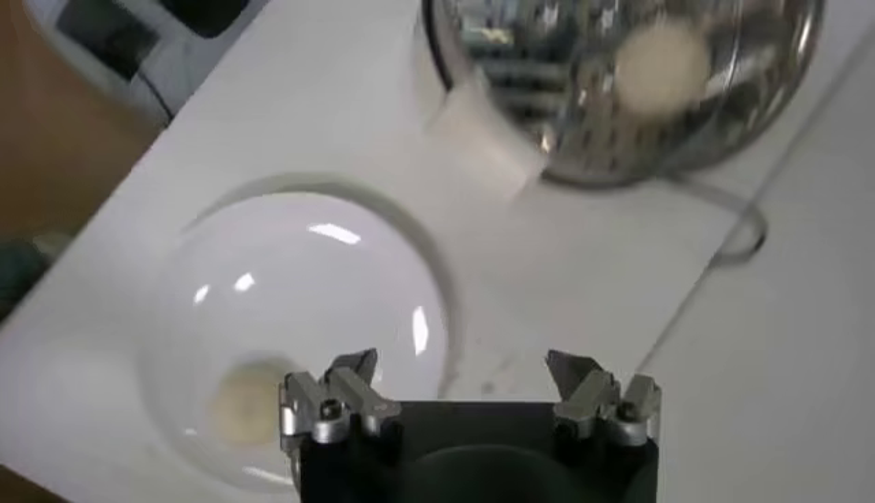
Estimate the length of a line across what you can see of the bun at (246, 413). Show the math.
Real span ≈ 8.2 cm
Endpoints: (246, 366), (246, 446)
Apparent span = 446 − 366 = 80 px
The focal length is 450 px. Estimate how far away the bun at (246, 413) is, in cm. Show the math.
Depth = focal length × real span / apparent span = 450 × 8.2 / 80 = 46.1 cm
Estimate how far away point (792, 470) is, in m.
0.60
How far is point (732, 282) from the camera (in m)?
0.57
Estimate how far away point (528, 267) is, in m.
0.53
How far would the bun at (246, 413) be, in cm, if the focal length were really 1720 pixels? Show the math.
Depth = focal length × real span / apparent span = 1720 × 8.2 / 80 = 176.3 cm
